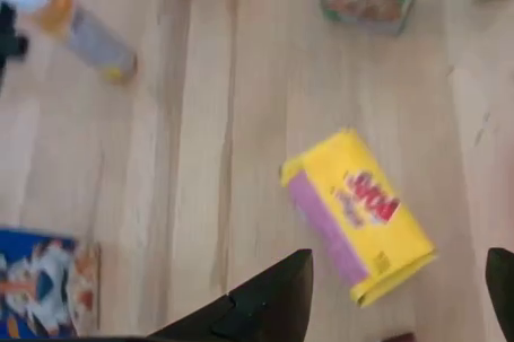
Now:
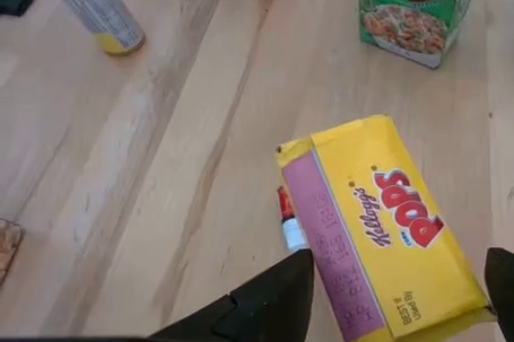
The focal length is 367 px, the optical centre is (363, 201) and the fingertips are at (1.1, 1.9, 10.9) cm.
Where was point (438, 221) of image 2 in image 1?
[395, 202]
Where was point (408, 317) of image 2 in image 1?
[383, 267]
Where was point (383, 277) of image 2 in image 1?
[363, 247]
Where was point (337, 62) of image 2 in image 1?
[309, 46]
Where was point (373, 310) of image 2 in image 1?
[361, 268]
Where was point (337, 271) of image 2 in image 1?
[335, 248]
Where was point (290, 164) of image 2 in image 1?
[290, 181]
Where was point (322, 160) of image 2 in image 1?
[311, 176]
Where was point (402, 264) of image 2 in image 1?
[374, 236]
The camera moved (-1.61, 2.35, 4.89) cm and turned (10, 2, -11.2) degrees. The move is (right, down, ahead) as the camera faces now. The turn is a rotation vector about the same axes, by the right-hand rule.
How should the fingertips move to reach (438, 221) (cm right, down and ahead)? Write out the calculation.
Match in image 1: (395, 202)
Lens distortion: small
Corrected for the turn = (395, 202) rotated by (-10, -2, 11.2) degrees = (375, 271)
Parallax in x = 375 - 438 = -63 px
Pixels from centre = 375 - 363 = 12 px
Depth = (focal length * move right - pixels from centre * move ahead) / parallax = (367 * (-1.61) - 12 * 4.89) / (-63) = (-590.87 - 58.68) / (-63) = -649.55 / (-63) = 10.3 cm
Right of the camera = (x - centre x) * depth / focal length = (438 - 363) * 10.3 / 367 = 2.1 cm
Down from the camera = (y - centre y) * depth / focal length = (221 - 201) * 10.3 / 367 = 0.6 cm
Offset = (right, down, depth) - fingertips = (2.1, 0.6, 10.3) - (1.1, 1.9, 10.9) = (1.0, -1.3, -0.6) cm
Would the fingertips close on that exact spot? maybe
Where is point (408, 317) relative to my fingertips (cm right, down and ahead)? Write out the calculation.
Match in image 1: (383, 267)
Lens distortion: small
Corrected for the turn = (383, 267) rotated by (-10, -2, 11.2) degrees = (351, 337)
Parallax in x = 351 - 408 = -57 px
Pixels from centre = 351 - 363 = -12 px
Depth = (focal length * move right - pixels from centre * move ahead) / parallax = (367 * (-1.61) - (-12) * 4.89) / (-57) = (-590.87 - (-58.68)) / (-57) = -532.19 / (-57) = 9.3 cm
Right of the camera = (x - centre x) * depth / focal length = (408 - 363) * 9.3 / 367 = 1.1 cm
Down from the camera = (y - centre y) * depth / focal length = (317 - 201) * 9.3 / 367 = 2.9 cm
Offset = (right, down, depth) - fingertips = (1.1, 2.9, 9.3) - (1.1, 1.9, 10.9) = (0.0, 1.0, -1.6) cm
Would the fingertips close on that exact spot? yes
